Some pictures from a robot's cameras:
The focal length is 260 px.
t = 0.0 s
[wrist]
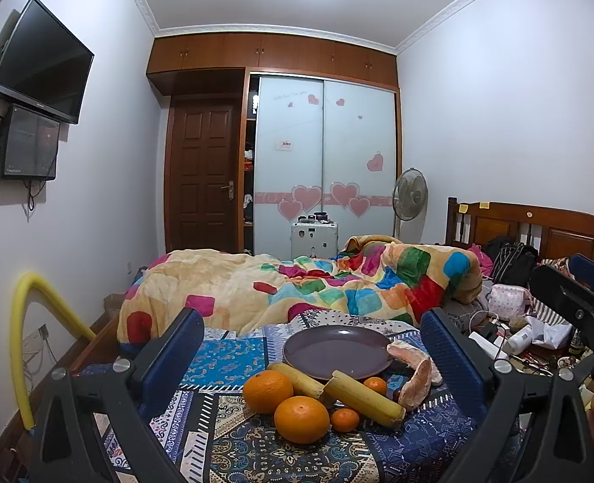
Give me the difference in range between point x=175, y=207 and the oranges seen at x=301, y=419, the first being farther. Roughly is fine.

Something like 2.5 metres.

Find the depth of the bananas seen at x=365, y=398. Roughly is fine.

Close to 0.3 metres.

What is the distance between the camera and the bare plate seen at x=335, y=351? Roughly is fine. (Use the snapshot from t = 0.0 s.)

Its depth is about 0.4 metres.

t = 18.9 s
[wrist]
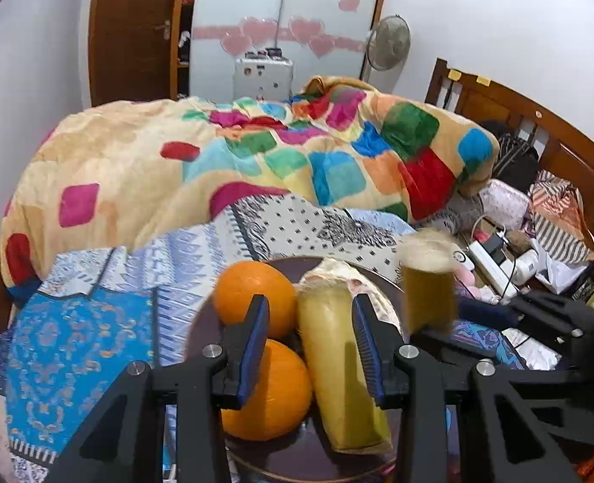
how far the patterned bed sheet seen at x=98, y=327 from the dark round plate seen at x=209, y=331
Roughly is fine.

My estimate is 0.1 metres.

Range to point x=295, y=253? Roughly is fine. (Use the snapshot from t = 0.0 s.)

2.0 metres from the camera.

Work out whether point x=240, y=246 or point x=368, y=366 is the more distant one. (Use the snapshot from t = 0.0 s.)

Point x=240, y=246 is the farther one.

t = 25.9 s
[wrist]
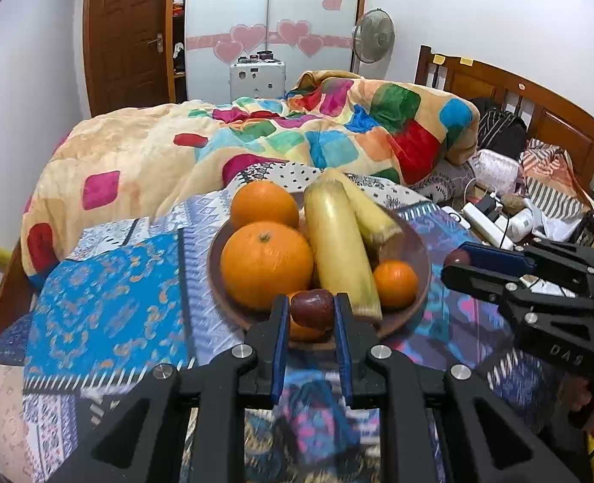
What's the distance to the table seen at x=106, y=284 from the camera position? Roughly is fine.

Close to 0.2 metres.

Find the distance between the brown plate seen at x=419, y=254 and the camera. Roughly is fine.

Roughly 0.2 metres from the viewpoint.

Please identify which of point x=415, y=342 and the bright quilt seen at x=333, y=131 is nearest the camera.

It's point x=415, y=342.

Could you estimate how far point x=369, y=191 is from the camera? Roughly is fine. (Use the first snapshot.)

2.4 metres, roughly.

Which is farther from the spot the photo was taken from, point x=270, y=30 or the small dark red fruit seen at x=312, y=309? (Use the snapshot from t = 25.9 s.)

Point x=270, y=30 is the more distant one.

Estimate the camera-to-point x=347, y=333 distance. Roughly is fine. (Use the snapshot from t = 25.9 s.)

Approximately 0.1 metres.

